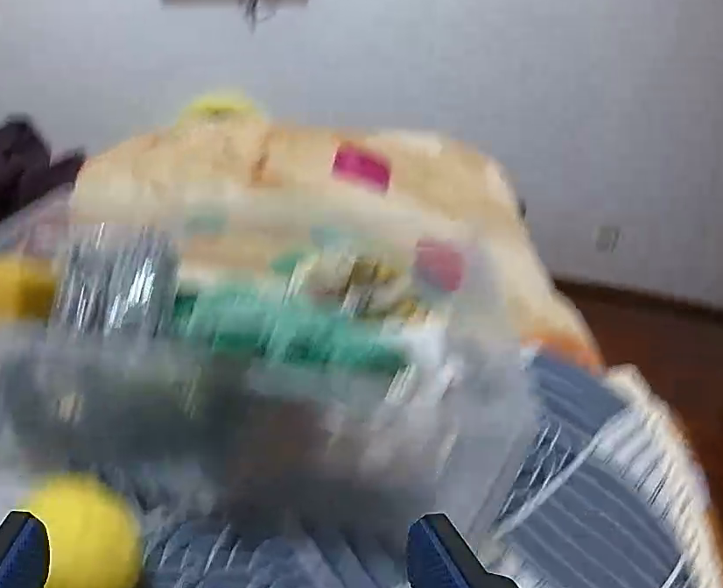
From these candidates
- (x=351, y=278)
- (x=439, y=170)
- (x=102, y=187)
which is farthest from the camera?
(x=439, y=170)

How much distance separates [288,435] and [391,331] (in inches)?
2.31

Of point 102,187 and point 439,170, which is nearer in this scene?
point 102,187

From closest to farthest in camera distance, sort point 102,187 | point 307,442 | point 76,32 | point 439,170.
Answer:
point 307,442, point 102,187, point 439,170, point 76,32

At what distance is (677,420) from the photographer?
133.1cm

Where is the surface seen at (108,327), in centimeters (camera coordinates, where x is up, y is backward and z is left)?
(-1.2, -20.0, 10.0)

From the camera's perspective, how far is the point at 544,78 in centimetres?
148.7

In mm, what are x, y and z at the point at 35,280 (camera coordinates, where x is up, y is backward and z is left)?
(11, -226, 154)

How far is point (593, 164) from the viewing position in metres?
1.614

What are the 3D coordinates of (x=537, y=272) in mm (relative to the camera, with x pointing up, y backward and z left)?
(35, -690, -234)

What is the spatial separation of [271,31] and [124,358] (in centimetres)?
146.8

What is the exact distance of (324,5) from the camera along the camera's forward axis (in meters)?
1.375

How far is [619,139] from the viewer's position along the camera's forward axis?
157.2 cm

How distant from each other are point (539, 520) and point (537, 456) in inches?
1.52

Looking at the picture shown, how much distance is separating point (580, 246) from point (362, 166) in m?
1.224

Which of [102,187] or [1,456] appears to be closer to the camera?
[1,456]

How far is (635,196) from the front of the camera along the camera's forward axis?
1.667m

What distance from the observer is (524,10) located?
54.60 inches

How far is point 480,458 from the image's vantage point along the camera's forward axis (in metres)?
0.164

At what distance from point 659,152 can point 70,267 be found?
1.855 m

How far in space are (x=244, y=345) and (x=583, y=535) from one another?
6.45 inches

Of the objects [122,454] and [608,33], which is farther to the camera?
[608,33]

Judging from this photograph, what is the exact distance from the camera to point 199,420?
17.0cm
